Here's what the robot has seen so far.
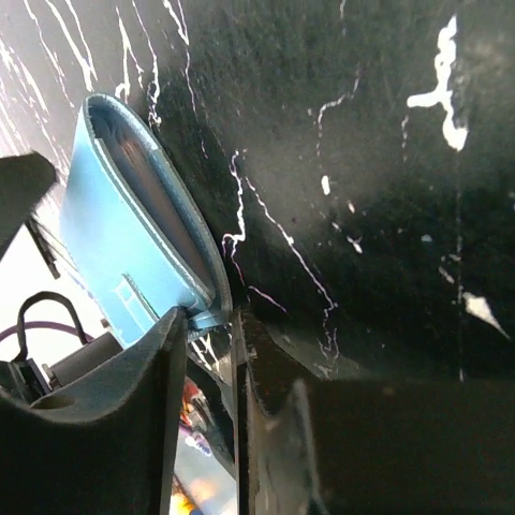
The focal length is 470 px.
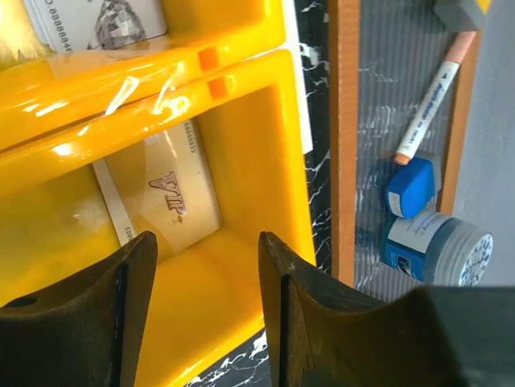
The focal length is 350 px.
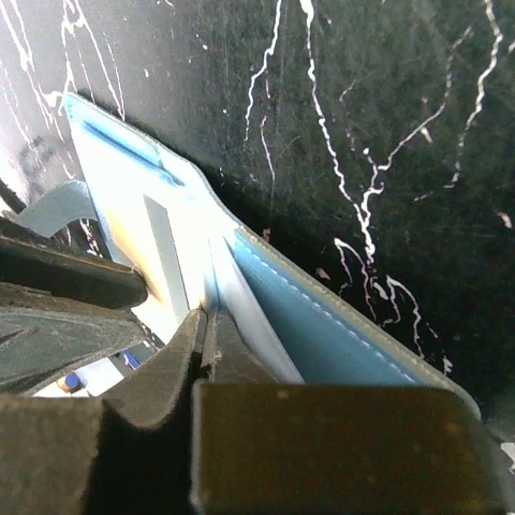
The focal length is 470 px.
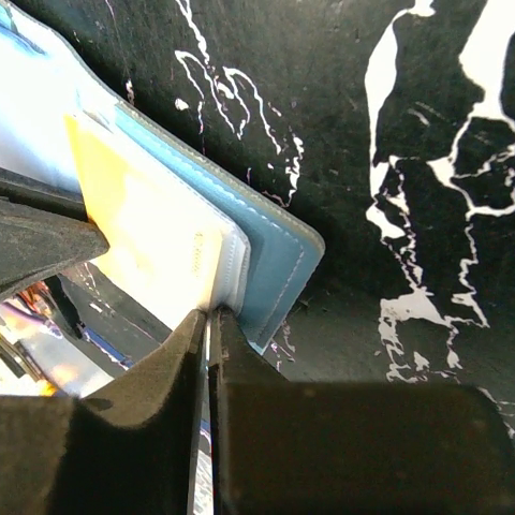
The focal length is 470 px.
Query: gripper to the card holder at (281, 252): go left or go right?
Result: right
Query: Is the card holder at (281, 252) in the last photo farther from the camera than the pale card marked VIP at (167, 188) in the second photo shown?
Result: No.
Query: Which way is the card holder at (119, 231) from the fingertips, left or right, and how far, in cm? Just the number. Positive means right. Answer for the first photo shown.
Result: -3
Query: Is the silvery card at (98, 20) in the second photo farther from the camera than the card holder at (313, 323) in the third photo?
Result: Yes.
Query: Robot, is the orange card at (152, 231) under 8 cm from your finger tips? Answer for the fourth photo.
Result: Yes.
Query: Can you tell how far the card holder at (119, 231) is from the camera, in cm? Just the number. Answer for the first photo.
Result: 15
